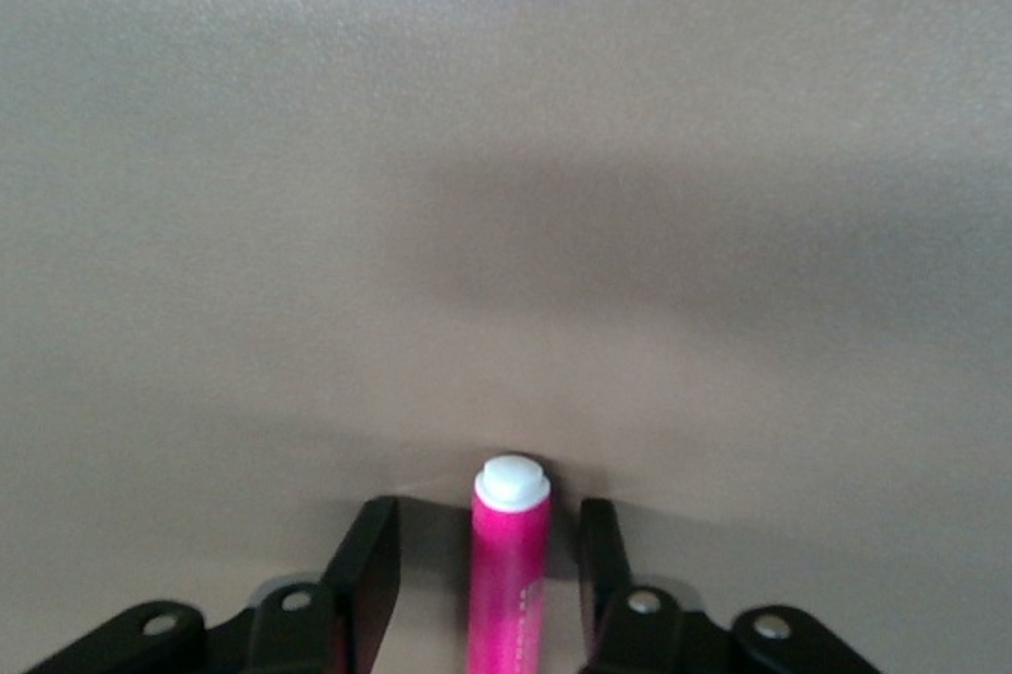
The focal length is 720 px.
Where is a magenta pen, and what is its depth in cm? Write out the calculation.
Pixel: (509, 589)
Opposite edges: (471, 590), (543, 593)
Size in the image = sqrt((543 - 471)**2 + (593 - 590)**2) = 72 px
True size ~ 1.5 cm
Distance = focal length * true size / size in the image = 720 * 1.5 / 72 = 15.0 cm
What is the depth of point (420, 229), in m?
0.139
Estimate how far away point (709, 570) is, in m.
0.154
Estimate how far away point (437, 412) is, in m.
0.148
